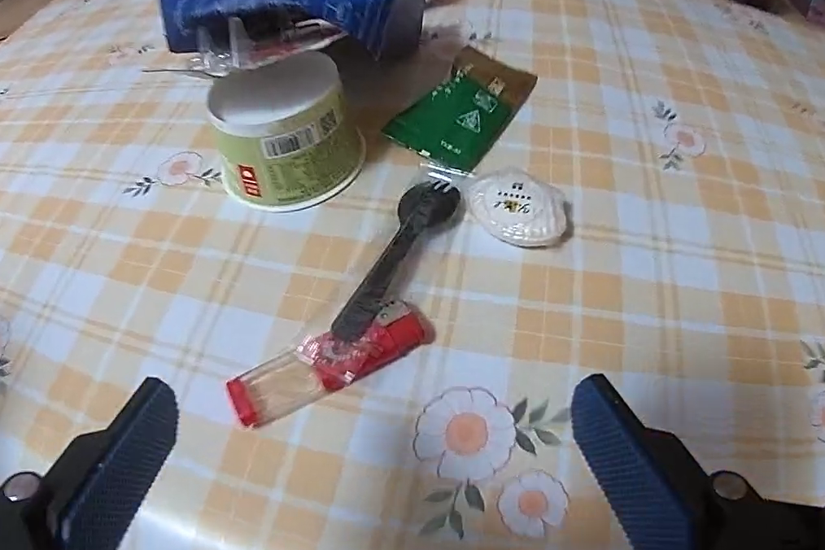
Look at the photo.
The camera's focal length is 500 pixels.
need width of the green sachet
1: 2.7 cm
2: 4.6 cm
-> 2: 4.6 cm
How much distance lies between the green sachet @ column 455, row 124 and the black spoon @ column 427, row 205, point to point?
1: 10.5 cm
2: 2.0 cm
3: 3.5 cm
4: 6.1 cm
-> 4: 6.1 cm
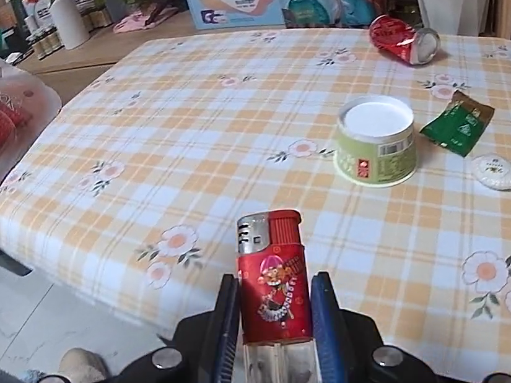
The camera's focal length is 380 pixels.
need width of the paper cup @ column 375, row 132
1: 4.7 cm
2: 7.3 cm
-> 2: 7.3 cm
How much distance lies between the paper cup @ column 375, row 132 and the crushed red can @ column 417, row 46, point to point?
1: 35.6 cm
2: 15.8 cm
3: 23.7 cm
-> 3: 23.7 cm
